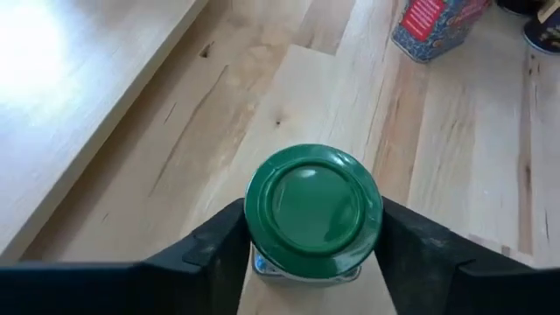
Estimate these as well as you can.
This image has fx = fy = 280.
Operator: What is the true 3D distance from point 355,132 to point 120,191? Roughly is fine. Say it as you would aloud.
Robot: Eighteen centimetres
Operator: the camera and point 317,113 less than 9.7 centimetres apart? Yes or no?
Robot: No
Operator: Find the depth of point 513,90. Roughly is fine. Say it as you would aloud.
Robot: Twenty-five centimetres
